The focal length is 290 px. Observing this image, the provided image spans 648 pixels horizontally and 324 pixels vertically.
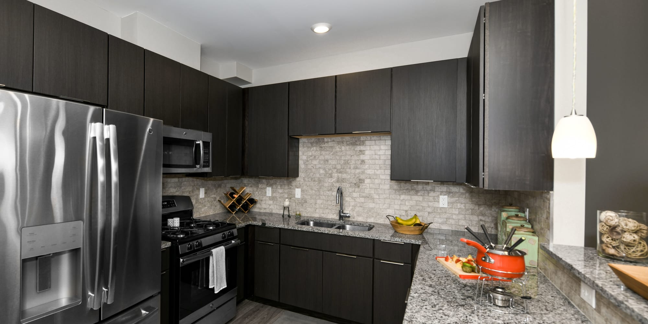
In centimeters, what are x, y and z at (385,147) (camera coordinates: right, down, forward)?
(64, -15, 308)

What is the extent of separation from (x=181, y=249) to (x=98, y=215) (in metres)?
0.83

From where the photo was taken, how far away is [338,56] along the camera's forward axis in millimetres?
3322

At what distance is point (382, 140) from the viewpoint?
3.10 metres

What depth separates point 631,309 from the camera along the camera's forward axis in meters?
0.86

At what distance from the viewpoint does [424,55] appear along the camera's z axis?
9.57 ft

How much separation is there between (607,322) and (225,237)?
2.50 metres

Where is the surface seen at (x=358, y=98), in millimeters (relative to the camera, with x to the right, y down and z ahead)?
(342, -629, 2885)

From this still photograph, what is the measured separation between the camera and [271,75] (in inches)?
145

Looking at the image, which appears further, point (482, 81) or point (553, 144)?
point (482, 81)

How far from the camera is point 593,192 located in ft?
4.75

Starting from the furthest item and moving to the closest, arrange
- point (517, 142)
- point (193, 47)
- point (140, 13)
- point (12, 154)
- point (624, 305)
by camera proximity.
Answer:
1. point (193, 47)
2. point (140, 13)
3. point (517, 142)
4. point (12, 154)
5. point (624, 305)

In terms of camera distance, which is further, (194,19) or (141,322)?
(194,19)

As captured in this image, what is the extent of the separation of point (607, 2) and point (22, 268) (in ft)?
9.51

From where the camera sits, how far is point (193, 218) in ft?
9.95

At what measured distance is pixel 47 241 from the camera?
1.29m

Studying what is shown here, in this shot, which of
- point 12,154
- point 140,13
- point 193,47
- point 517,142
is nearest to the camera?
point 12,154

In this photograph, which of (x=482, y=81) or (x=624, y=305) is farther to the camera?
(x=482, y=81)

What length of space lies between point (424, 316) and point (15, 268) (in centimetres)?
168

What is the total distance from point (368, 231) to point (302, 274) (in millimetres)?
799

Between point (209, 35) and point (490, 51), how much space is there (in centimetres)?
239

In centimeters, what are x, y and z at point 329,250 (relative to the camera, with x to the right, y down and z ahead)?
(5, 83, 275)

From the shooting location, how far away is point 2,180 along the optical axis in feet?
3.86
